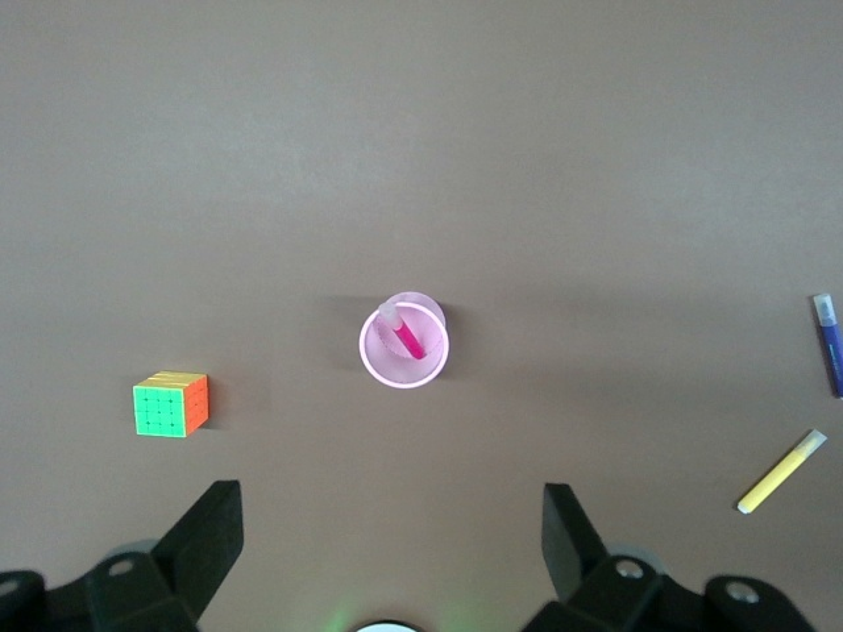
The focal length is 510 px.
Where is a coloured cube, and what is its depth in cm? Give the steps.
Location: (171, 400)
Edge pixels: (170, 371), (170, 436)
Apparent size = 436 − 371 = 65 px
Physical size ≈ 7.9 cm
Distance = focal length × physical size / apparent size = 510 × 7.9 / 65 = 62.0 cm
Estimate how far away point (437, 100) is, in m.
0.561
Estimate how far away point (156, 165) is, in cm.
59.0
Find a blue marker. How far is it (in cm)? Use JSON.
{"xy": [823, 306], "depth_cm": 57.4}
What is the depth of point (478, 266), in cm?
59.3
